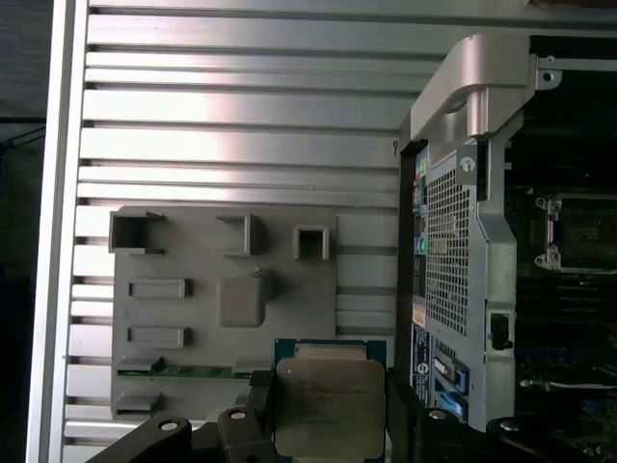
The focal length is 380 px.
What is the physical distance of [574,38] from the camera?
212 millimetres

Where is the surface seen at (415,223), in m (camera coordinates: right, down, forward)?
(0.103, -0.011, 0.360)

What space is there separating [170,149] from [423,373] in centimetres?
33.1

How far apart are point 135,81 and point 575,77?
15.01 inches

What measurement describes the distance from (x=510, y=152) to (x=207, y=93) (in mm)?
303

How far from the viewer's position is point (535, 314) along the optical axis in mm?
356

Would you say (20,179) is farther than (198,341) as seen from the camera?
Yes

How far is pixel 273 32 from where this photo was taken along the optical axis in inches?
15.47

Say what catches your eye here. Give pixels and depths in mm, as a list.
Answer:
- grey fixture plate [193,318]: 373 mm
- cpu [328,400]: 149 mm

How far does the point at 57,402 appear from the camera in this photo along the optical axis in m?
0.377

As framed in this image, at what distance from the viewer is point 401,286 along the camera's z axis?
0.362m

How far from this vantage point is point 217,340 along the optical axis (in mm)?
372

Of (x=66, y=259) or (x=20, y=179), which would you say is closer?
(x=66, y=259)

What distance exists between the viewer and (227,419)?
10.8 centimetres

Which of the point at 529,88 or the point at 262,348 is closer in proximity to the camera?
the point at 529,88

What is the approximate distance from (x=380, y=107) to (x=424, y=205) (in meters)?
0.121

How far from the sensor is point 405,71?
0.389m

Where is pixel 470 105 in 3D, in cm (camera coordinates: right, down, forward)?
(9.7, -7.7, 22.5)
